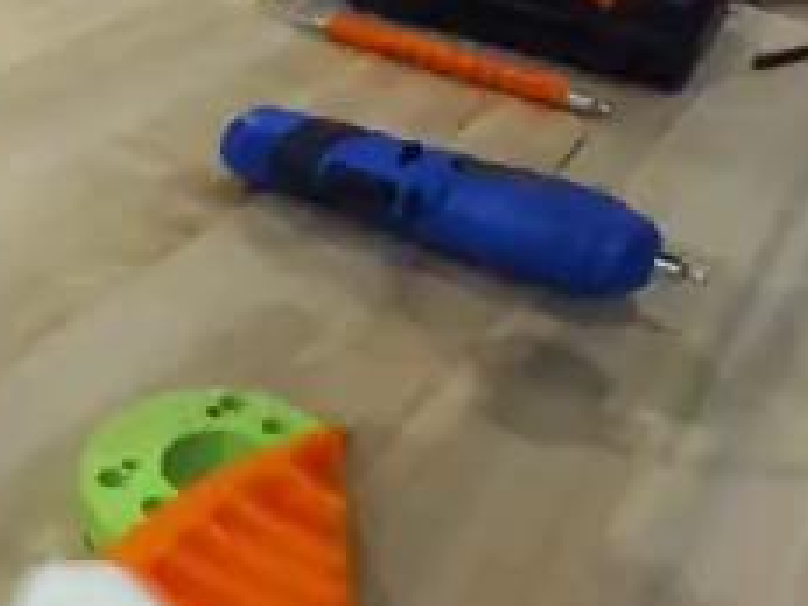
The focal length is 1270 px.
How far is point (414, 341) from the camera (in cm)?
51.9
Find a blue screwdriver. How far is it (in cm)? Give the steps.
Position in the image: (522, 222)
Edges: (225, 131), (703, 278)
Size in the image = √((703 − 225)² + (278 − 131)²) = 500 px
True size ≈ 23.1 cm
Depth = focal length × true size / size in the image = 1270 × 23.1 / 500 = 58.7 cm
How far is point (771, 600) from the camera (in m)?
0.420
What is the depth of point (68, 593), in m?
0.149
